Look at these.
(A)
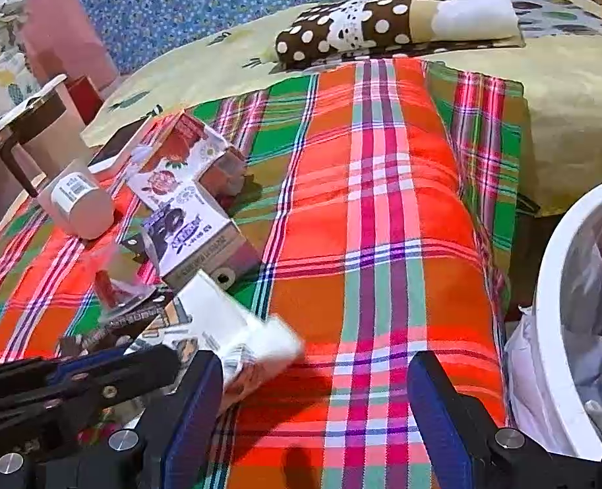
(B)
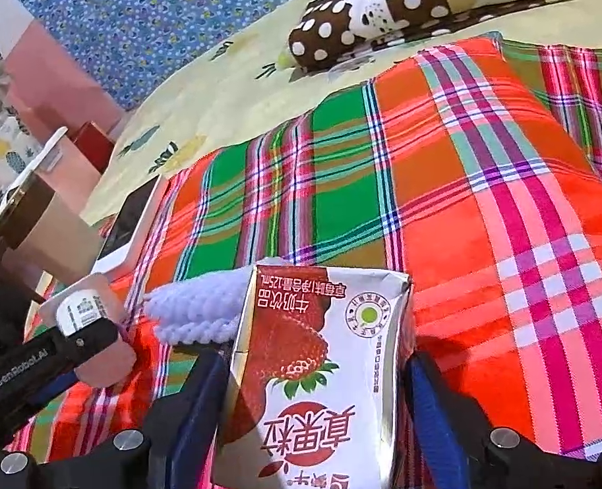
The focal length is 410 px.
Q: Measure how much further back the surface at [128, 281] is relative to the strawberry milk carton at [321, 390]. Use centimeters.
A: 24.0
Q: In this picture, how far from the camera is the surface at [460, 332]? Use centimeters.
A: 15.2
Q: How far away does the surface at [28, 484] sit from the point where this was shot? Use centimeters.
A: 5.5
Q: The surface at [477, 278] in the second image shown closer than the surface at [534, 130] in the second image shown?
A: Yes.
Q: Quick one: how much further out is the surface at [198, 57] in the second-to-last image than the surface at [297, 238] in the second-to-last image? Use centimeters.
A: 93.2
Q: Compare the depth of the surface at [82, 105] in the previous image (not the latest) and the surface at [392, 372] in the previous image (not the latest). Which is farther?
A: surface at [82, 105] in the previous image (not the latest)
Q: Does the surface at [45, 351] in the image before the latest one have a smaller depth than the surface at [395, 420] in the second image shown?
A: No.
